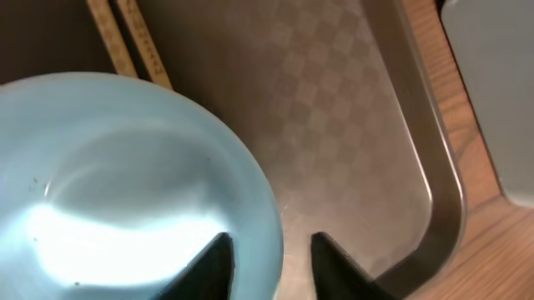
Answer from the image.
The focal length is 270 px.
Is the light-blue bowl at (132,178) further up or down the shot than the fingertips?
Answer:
Up
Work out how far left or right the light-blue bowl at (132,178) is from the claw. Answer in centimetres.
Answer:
Left: 6.0 centimeters
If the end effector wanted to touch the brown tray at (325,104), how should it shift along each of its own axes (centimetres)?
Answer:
Right: 3.5 centimeters, then up: 2.6 centimeters, then forward: 8.7 centimeters
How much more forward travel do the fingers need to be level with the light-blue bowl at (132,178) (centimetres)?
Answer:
~3.1 centimeters
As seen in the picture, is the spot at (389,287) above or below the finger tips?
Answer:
Below
